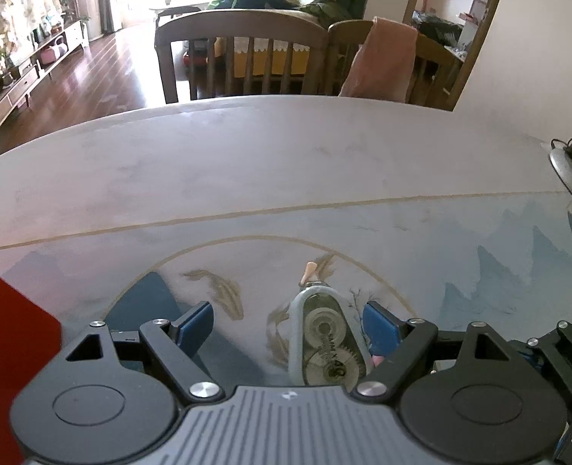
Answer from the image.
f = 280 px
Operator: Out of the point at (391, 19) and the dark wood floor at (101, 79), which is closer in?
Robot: the point at (391, 19)
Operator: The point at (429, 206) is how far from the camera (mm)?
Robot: 259 mm
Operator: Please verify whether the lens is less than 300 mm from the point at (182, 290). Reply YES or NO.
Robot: YES
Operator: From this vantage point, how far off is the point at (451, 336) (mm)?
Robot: 86 mm
